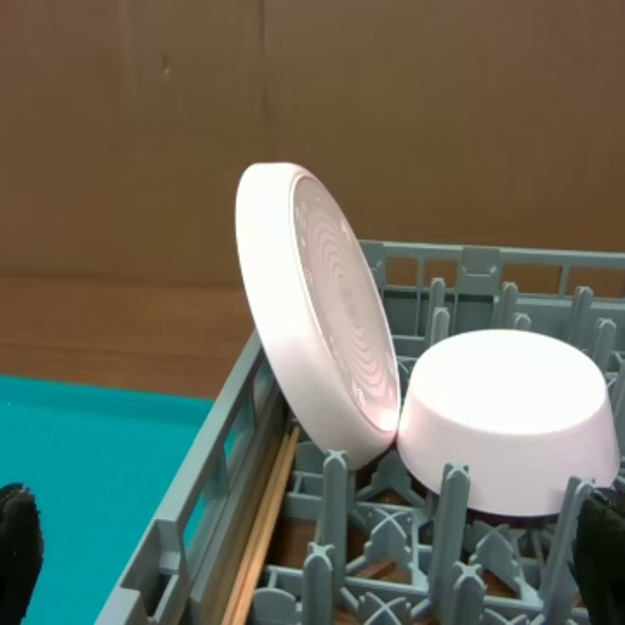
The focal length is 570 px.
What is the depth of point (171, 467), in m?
0.372
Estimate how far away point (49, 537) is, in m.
0.319
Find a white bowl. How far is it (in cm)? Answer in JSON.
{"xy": [506, 405], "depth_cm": 27.4}
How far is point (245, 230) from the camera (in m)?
0.257
